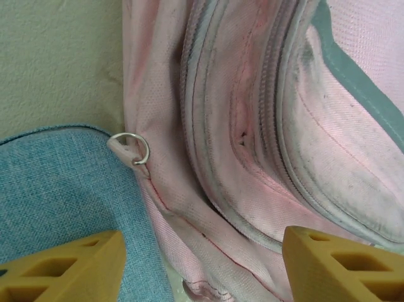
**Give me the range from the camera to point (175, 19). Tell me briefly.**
About 8.5 cm from the camera.

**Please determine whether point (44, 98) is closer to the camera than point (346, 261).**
Nope

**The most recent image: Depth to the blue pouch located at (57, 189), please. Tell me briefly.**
Close to 9.2 cm.

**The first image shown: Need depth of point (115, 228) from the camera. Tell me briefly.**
Depth: 10.1 cm.

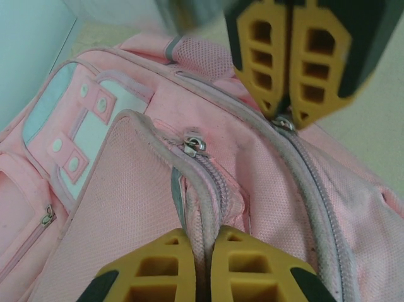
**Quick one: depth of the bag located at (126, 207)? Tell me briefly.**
Around 12.9 cm.

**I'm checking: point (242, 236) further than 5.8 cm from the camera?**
Yep

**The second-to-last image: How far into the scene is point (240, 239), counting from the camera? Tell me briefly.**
I'd estimate 10.9 cm.

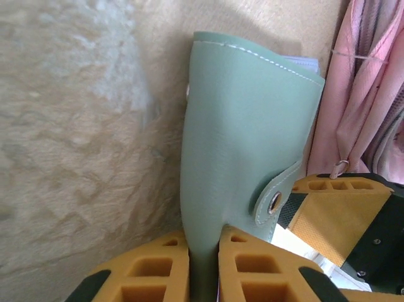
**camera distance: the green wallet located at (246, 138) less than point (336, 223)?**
Yep

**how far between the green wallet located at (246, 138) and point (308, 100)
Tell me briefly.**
The distance is about 3.9 cm.

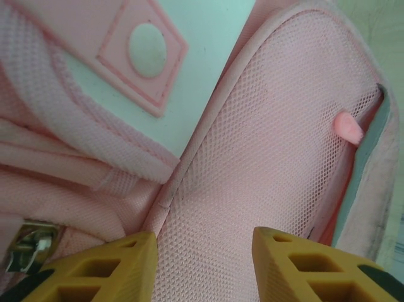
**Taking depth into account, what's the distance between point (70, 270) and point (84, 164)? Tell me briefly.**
roughly 2.9 cm

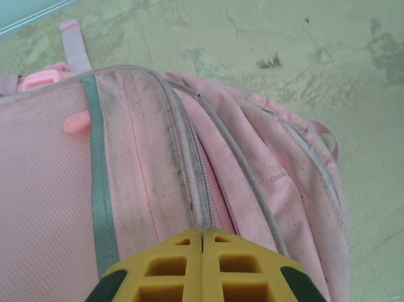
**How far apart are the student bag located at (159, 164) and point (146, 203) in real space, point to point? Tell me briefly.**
Straight line: 2.6 cm.

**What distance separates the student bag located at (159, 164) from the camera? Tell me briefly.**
15.8 cm.

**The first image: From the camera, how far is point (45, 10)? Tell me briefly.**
Point (45, 10) sits about 9.9 cm away.

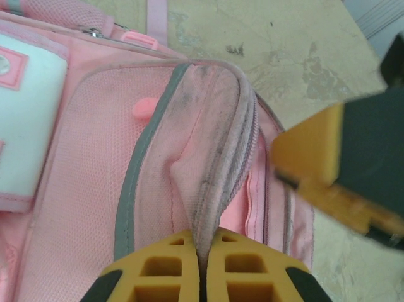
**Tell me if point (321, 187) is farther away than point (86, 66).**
Nope

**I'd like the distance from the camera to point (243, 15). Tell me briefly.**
About 38.0 cm.

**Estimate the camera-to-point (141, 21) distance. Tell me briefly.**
I'd say 30.9 cm.

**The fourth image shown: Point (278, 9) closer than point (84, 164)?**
Nope

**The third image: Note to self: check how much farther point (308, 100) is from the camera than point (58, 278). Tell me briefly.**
Just about 2.4 cm.

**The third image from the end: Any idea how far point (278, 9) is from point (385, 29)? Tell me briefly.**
Approximately 33.3 cm.

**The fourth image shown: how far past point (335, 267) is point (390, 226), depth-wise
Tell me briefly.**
Around 44.0 cm, I think.

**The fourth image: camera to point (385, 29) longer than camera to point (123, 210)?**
Yep

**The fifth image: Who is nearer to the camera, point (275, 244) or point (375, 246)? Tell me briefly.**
The nearer one is point (275, 244).

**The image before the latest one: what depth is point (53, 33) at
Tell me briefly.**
Maybe 32.3 cm.

